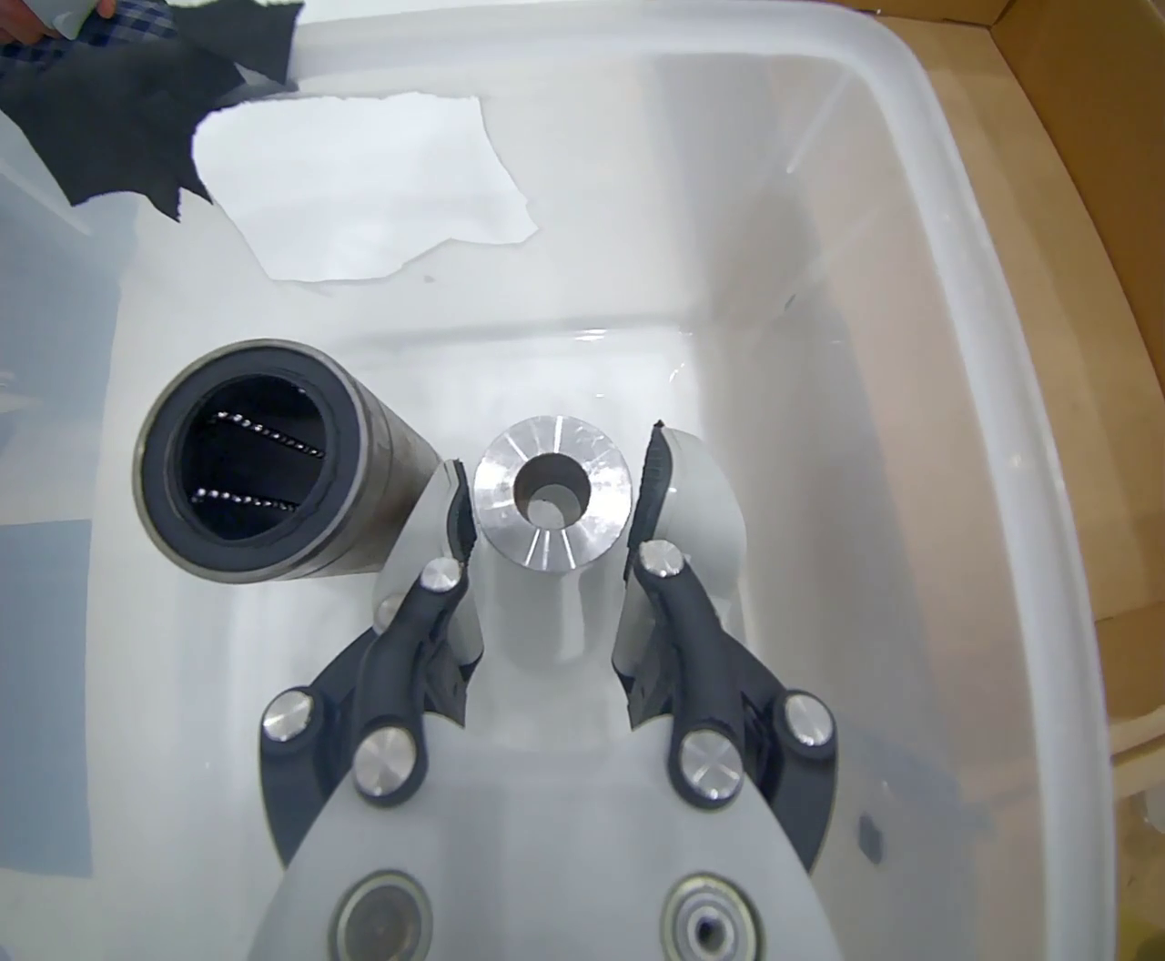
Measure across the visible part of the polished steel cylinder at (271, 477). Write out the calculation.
Physical size ≈ 4.9 cm
Opposite edges: (214, 580), (335, 363)
Size in pixels = √((335 − 214)² + (580 − 363)²) = 248 px
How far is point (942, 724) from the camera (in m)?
0.068
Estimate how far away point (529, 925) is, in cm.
4.4
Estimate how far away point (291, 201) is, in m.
0.104
